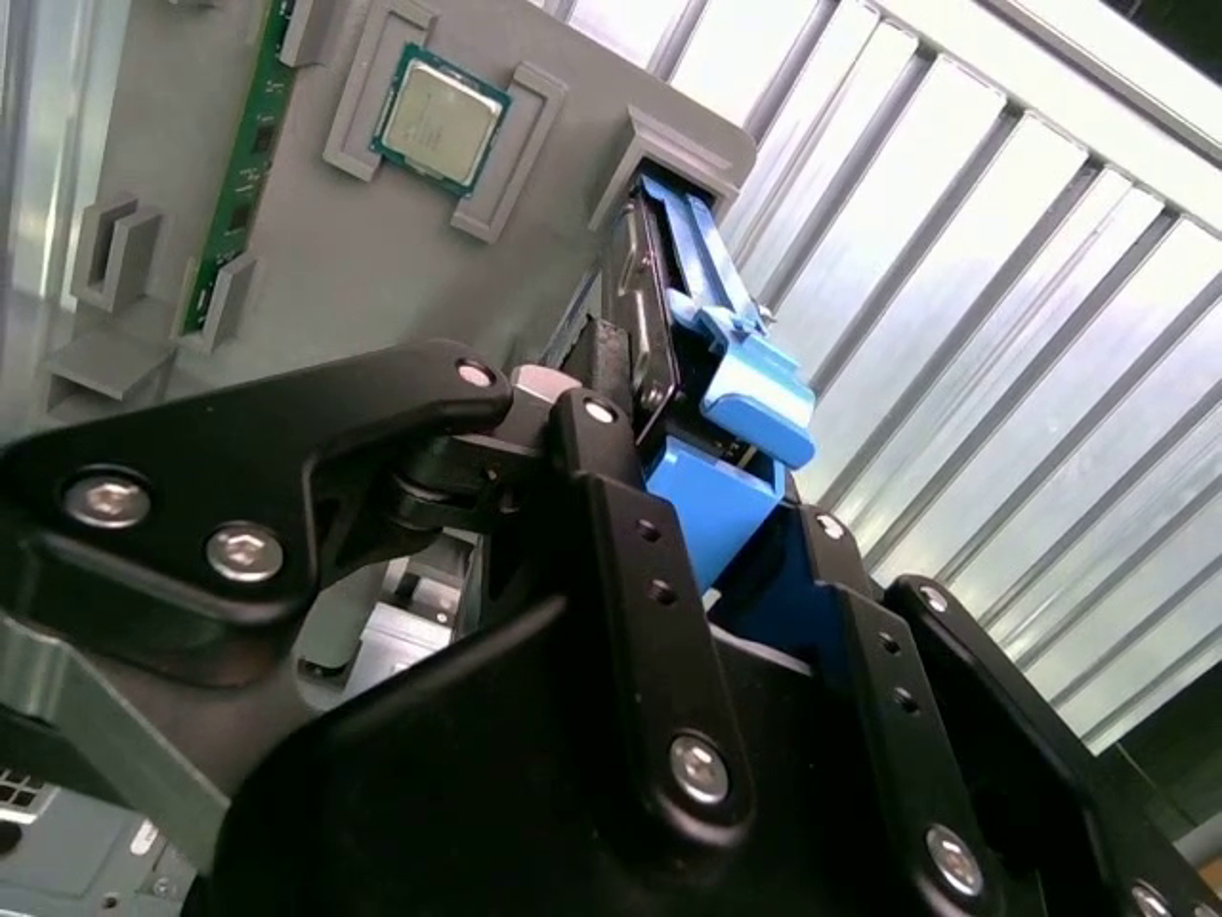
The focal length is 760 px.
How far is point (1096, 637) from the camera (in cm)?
39.8
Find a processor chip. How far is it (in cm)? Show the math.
Pixel: (440, 123)
Edge pixels: (389, 96), (490, 145)
Span in pixels = √((490 − 389)² + (145 − 96)²) = 112 px
Actual span ≈ 3.6 cm
Depth = focal length × actual span ÷ span in pixels = 760 × 3.6 ÷ 112 = 24.4 cm
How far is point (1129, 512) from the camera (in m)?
0.358
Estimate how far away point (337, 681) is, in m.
0.341
